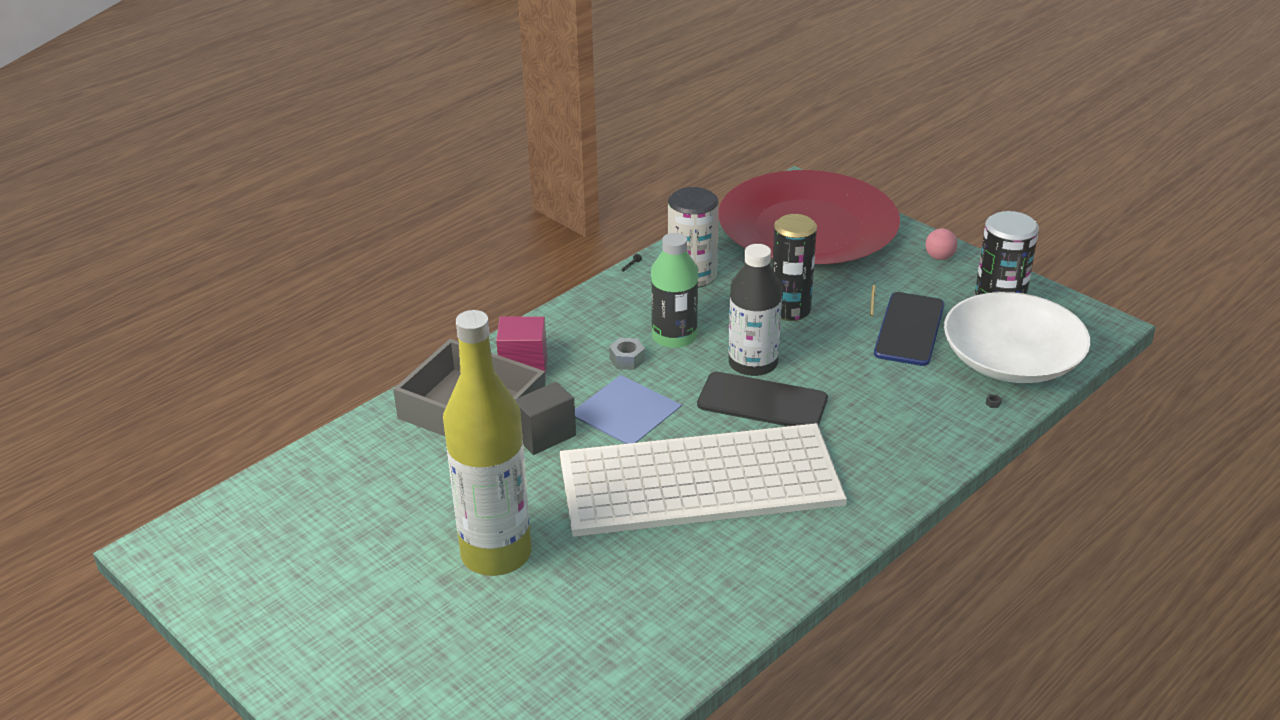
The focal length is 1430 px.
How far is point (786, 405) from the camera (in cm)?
169.3
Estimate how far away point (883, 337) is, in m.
1.80
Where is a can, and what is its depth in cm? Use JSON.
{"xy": [1007, 253], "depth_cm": 178.7}
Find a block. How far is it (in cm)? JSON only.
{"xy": [523, 340], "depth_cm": 171.2}
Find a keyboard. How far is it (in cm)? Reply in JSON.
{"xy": [699, 479], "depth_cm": 157.7}
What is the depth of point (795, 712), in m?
2.27
